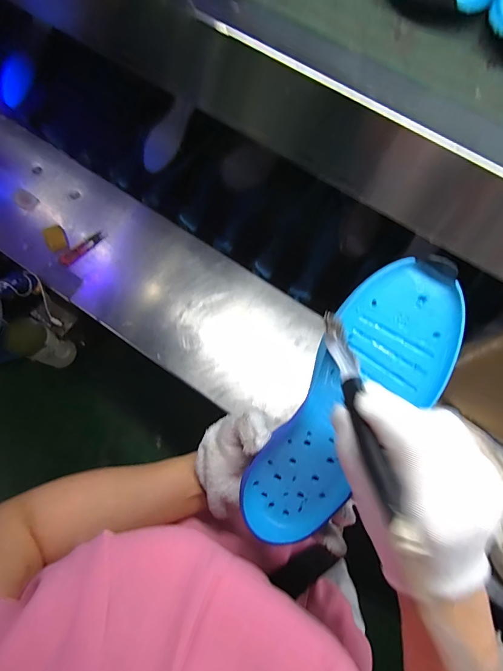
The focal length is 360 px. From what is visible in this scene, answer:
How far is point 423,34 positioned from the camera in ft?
0.954

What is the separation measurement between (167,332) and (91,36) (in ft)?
2.093

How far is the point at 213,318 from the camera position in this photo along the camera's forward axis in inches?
25.90

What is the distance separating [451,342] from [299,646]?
231 millimetres

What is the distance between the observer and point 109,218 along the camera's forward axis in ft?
2.342

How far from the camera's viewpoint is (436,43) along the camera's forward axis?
28.7cm

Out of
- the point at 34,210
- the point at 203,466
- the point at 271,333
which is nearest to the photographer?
the point at 203,466

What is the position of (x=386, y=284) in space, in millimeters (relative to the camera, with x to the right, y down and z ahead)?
(102, -38, 273)

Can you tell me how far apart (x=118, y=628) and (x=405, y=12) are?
1.581ft

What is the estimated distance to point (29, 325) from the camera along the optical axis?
690mm

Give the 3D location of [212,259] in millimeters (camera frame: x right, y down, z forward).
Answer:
(-74, -142, 686)

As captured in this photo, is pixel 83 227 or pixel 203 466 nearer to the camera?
pixel 203 466

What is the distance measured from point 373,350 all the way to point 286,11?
28.4cm

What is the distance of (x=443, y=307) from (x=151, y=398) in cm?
132.1

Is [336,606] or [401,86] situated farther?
[336,606]

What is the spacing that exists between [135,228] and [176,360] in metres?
0.279

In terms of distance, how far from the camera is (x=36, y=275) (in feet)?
2.208

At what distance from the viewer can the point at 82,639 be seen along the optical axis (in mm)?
195

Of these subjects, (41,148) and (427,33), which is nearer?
(427,33)

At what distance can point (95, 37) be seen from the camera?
2.419 feet

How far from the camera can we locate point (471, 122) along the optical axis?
0.266 m

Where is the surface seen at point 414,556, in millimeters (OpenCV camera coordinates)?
(71, 96, 159)

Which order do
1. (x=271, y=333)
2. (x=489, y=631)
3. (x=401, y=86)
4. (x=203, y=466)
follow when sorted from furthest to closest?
(x=271, y=333), (x=203, y=466), (x=401, y=86), (x=489, y=631)
